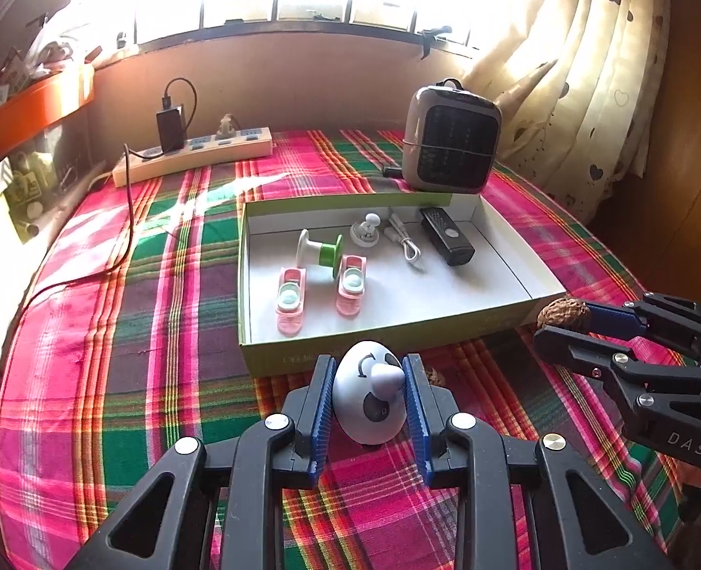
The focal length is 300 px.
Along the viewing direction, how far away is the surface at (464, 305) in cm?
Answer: ~22.8 centimeters
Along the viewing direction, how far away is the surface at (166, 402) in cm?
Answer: ~15.1 centimeters
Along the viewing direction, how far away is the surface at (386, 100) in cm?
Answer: ~54.0 centimeters
